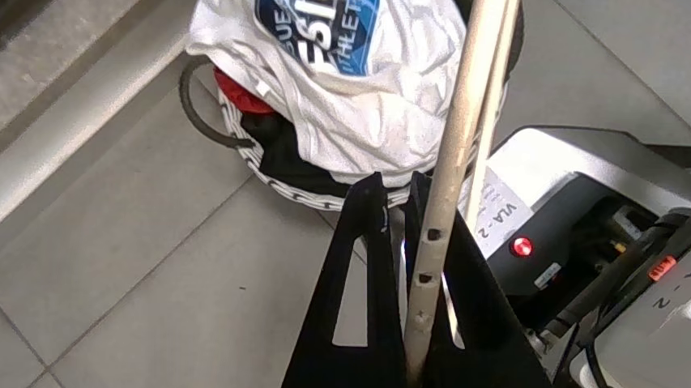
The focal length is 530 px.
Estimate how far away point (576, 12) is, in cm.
100.1
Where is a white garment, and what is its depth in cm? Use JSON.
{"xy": [292, 6], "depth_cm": 59.8}
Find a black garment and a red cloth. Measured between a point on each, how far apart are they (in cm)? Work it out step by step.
Black garment: pixel (267, 127), depth ≈ 72.4 cm
Red cloth: pixel (245, 101), depth ≈ 71.6 cm
Difference across the image ≈ 4.4 cm
Depth difference = 72.4 - 71.6 = 0.8 cm
Distance = √(difference across the image² + depth difference²) = √(4.4² + 0.8²) = 4.5 cm
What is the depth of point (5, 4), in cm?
74.4
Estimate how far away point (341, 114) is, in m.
0.59
